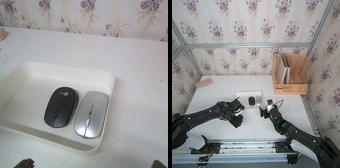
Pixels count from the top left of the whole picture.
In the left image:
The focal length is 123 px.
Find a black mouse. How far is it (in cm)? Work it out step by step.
Location: (61, 107)
Edges: (52, 127), (70, 87)
Apparent size = sqrt((70 - 52)^2 + (127 - 87)^2) = 44 px
Real size: about 8.8 cm
Distance from the camera = focal length * real size / apparent size = 123 * 8.8 / 44 = 24.6 cm
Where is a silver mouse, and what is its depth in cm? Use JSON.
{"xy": [91, 114], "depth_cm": 24.7}
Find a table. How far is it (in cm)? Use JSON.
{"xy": [139, 139], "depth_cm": 22.8}
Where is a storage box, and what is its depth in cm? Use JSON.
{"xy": [113, 82], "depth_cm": 29.3}
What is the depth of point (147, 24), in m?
0.462
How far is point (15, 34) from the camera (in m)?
0.596
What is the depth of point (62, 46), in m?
0.482
